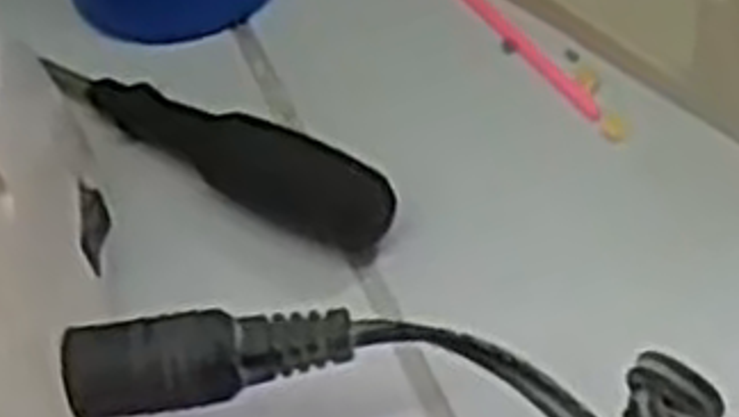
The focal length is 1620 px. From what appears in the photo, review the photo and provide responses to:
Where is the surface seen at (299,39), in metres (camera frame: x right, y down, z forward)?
(-0.015, -0.038, 0.364)

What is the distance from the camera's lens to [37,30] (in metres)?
0.367

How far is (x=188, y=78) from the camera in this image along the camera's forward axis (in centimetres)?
35.6

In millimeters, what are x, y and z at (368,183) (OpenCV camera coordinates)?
(0, -5, 313)

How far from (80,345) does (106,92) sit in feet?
0.298

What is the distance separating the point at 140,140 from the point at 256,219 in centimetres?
3.4

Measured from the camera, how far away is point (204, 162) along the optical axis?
0.331 meters

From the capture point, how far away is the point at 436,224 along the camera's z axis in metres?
0.329

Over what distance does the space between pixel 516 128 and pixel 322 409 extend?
81 millimetres

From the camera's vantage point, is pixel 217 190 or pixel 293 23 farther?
pixel 293 23

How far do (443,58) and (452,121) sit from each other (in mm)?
19

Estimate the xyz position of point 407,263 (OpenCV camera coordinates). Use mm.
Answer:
(8, 11, 324)

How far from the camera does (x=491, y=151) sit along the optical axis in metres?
0.339

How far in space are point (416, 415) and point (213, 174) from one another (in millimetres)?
70

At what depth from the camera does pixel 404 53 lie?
1.176 feet

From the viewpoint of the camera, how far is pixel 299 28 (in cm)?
36.6

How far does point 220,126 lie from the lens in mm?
333

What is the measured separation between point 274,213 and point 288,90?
4.1 centimetres

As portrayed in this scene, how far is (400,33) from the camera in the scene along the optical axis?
363 millimetres
